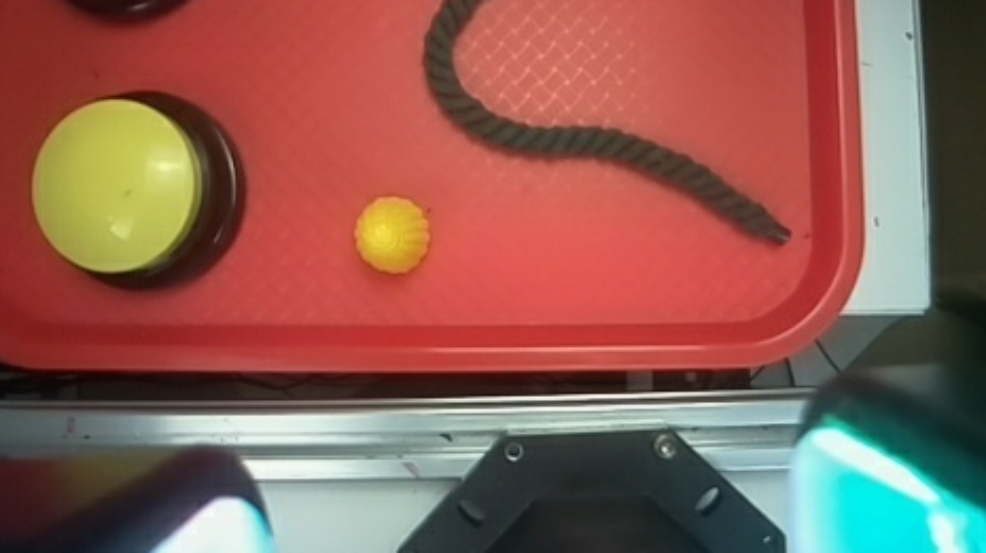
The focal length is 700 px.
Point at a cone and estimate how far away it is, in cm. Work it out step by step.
Pixel: (397, 236)
Edge pixels: (392, 195), (392, 274)
Size in pixels = 274 − 195 = 79 px
Real size ≈ 3.1 cm
Depth = focal length × real size / size in pixels = 700 × 3.1 / 79 = 27.5 cm
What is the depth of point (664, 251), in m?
0.295
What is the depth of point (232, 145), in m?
0.290
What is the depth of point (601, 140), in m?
0.292
